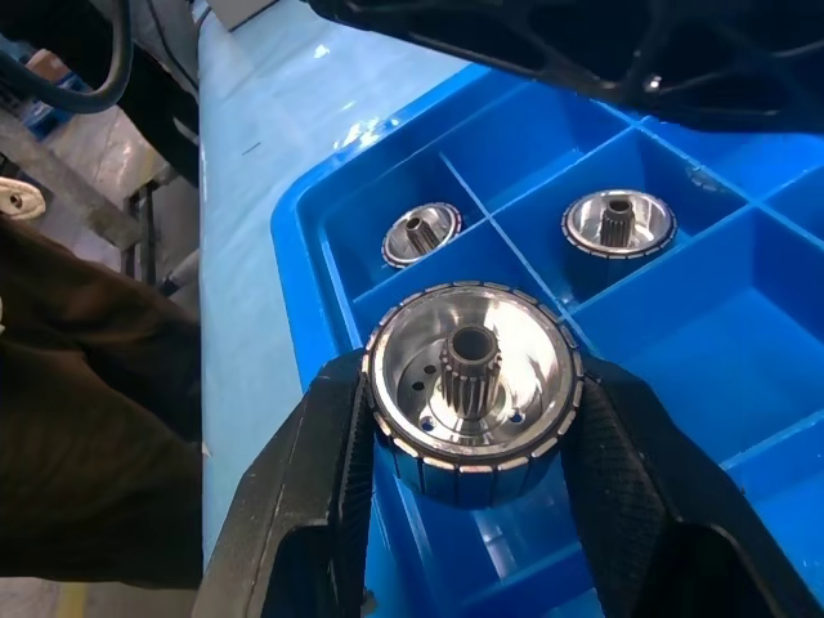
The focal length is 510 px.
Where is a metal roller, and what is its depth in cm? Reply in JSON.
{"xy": [473, 370], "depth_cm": 8.1}
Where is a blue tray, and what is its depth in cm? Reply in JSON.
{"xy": [725, 312], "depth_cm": 14.8}
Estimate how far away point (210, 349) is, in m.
0.268
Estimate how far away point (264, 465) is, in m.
0.069
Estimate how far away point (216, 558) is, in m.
0.059
